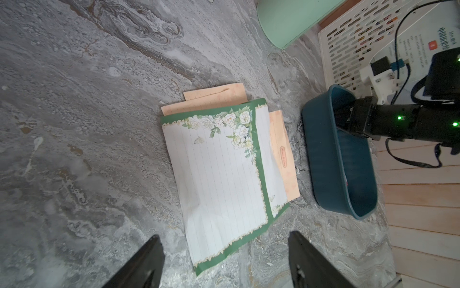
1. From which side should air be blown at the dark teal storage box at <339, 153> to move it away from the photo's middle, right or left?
Left
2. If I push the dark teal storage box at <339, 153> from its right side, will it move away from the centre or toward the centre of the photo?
Toward the centre
